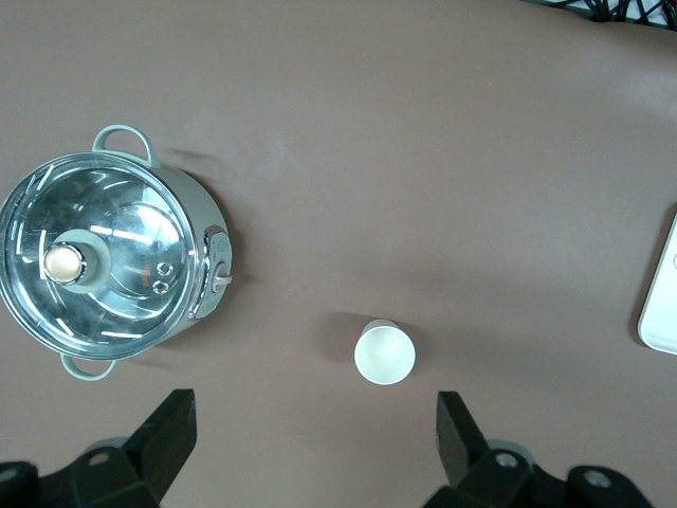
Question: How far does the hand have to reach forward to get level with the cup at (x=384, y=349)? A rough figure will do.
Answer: 35 centimeters along the approach axis.

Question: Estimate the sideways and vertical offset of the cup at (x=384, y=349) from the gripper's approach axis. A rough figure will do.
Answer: Shift 6 centimeters right and 9 centimeters down.

